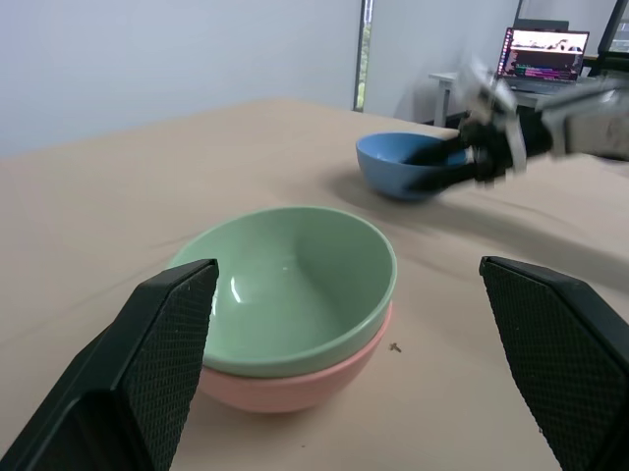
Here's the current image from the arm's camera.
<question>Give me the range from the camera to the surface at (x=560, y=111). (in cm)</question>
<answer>36.1 cm or so.</answer>
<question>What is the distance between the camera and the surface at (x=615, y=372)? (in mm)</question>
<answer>It's 58 mm away.</answer>
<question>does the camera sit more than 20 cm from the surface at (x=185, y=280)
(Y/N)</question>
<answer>N</answer>
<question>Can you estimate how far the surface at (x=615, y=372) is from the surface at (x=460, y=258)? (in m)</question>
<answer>About 0.328 m.</answer>
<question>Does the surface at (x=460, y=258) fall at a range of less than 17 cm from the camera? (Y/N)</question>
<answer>N</answer>
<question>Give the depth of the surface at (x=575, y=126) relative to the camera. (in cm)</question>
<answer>About 35.5 cm from the camera.</answer>
